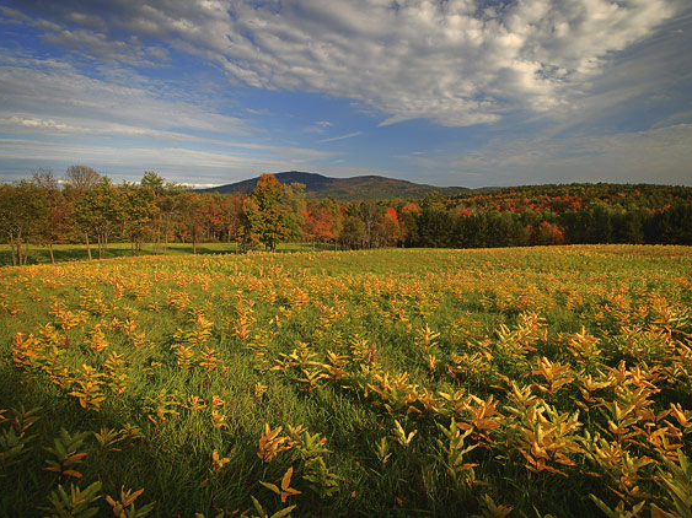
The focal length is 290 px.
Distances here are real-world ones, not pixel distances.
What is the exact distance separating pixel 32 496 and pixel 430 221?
72.4m

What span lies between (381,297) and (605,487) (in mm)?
6462

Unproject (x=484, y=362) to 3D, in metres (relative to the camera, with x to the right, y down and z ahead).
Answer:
(1.71, 1.28, 3.53)

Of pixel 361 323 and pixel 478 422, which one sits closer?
pixel 478 422

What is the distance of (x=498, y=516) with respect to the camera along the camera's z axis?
1.52 m

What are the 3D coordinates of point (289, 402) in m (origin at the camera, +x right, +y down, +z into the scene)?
(-0.60, 1.53, 3.11)

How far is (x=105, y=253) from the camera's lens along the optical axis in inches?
1597

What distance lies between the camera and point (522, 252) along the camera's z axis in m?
28.8

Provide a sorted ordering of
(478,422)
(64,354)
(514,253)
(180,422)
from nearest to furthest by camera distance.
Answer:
1. (478,422)
2. (180,422)
3. (64,354)
4. (514,253)

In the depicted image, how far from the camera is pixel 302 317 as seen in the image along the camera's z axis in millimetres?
6284

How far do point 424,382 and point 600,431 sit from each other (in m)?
1.57

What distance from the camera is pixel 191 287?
986 cm

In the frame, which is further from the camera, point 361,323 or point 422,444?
point 361,323

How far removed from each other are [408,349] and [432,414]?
2084 mm

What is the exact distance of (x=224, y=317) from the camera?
6126mm

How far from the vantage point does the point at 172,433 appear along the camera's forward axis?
2.55 m

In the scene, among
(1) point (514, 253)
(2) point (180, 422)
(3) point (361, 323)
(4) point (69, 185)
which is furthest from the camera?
(4) point (69, 185)

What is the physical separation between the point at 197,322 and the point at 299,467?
11.8ft

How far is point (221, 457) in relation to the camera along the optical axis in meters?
2.34

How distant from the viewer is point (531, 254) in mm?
25927

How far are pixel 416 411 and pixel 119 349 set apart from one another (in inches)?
169

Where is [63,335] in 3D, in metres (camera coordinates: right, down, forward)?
(-4.39, 1.20, 4.61)
